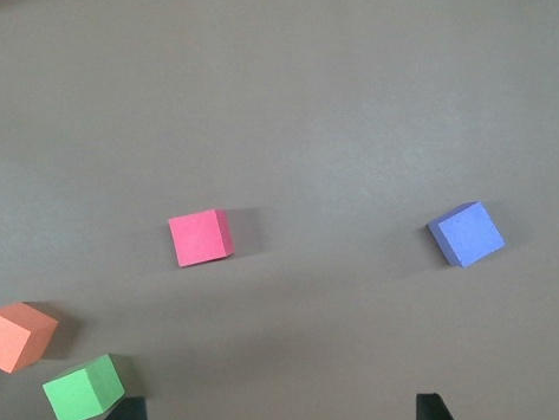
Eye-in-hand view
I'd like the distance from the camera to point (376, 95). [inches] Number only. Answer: 23.8
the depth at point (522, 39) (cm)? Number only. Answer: 58.6
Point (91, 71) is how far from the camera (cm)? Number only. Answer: 64.2
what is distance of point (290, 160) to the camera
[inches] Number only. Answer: 24.1
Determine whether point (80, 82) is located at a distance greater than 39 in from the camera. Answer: no
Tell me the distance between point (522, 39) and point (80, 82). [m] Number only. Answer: 0.590
